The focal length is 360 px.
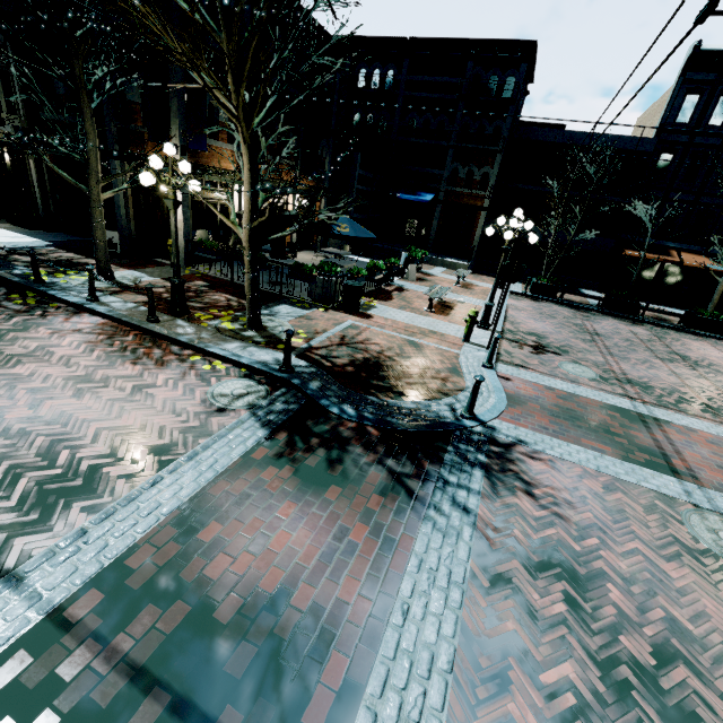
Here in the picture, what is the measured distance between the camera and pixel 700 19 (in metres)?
2.79

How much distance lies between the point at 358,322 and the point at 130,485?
24.0ft

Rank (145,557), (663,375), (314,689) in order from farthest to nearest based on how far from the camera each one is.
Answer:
(663,375) → (145,557) → (314,689)

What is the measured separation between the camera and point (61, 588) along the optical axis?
10.2ft

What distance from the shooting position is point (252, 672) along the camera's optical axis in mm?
2783

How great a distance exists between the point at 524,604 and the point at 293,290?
33.3 feet

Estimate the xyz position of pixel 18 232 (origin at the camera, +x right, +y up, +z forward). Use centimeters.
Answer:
(-1357, 512, 1430)

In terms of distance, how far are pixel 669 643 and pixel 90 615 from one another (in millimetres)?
5270

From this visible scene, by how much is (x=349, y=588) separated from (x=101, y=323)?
26.1 feet

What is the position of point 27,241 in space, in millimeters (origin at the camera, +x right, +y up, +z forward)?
(-12214, 4402, 13227)

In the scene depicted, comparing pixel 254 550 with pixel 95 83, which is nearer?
pixel 254 550

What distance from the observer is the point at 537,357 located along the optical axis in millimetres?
10586

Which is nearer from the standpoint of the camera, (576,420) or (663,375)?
(576,420)

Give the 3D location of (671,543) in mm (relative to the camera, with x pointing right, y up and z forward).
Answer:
(4024, -2368, 4691)

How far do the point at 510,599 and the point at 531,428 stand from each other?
374cm

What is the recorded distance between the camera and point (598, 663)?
10.6 ft

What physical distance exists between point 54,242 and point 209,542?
15556mm

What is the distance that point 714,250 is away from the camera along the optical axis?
22.4 m

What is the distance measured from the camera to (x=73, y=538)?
353cm

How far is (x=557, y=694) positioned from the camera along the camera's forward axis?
2.97 metres

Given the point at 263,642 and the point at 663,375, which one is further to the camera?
the point at 663,375

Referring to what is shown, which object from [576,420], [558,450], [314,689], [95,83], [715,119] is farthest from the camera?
[715,119]

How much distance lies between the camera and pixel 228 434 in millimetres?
5305
